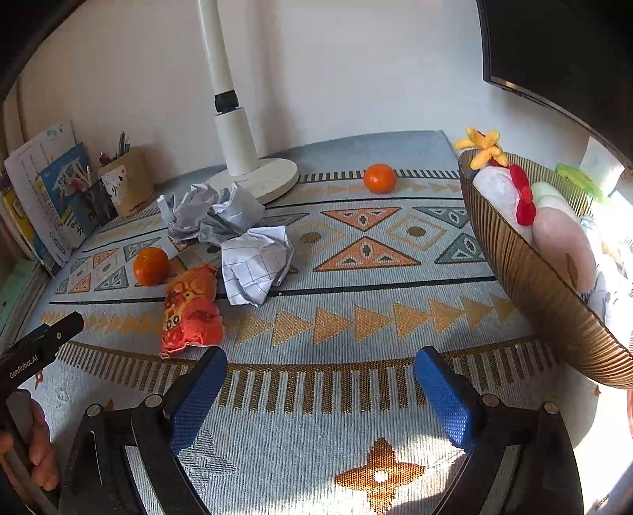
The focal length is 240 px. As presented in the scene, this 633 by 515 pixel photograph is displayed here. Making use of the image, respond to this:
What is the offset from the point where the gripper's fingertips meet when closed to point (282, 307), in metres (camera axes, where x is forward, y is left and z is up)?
(0.043, 0.027, 0.018)

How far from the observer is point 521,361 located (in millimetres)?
114

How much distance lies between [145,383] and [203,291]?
8.6 centimetres

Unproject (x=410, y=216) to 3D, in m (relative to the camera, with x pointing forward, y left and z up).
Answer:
(0.229, -0.092, 0.064)

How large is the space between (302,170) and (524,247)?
1.042 feet

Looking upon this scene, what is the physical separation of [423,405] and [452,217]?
19.2 centimetres

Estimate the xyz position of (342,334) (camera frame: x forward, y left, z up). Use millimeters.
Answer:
(151, -15, -34)

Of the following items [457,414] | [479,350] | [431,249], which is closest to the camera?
[457,414]

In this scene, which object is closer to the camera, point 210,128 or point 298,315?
point 298,315

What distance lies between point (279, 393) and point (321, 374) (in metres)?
0.03

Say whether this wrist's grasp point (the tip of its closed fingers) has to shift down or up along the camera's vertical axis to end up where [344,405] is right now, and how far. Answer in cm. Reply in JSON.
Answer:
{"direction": "down", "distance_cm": 3.1}

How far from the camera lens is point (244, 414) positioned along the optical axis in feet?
0.40

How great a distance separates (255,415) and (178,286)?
11.2 cm

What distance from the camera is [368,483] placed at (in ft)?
0.29

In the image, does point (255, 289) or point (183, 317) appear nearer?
point (183, 317)

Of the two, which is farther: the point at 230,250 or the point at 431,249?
the point at 431,249

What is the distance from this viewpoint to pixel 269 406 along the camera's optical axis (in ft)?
0.41

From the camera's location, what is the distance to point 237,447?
0.11m

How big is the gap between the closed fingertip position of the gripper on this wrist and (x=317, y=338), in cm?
2.3

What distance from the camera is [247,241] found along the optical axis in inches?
7.02

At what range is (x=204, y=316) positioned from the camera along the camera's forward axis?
0.15 meters

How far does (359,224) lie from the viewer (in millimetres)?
229

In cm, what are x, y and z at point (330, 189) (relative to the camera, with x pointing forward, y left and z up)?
(28.4, -1.3, 11.1)

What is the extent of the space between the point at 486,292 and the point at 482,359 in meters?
0.06

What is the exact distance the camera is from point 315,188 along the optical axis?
29.0 centimetres

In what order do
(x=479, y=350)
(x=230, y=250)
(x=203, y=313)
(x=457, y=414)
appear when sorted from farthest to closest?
(x=230, y=250) > (x=203, y=313) > (x=479, y=350) > (x=457, y=414)

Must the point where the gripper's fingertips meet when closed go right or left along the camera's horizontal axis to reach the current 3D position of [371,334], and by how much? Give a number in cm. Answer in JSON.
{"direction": "right", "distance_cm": 3.1}
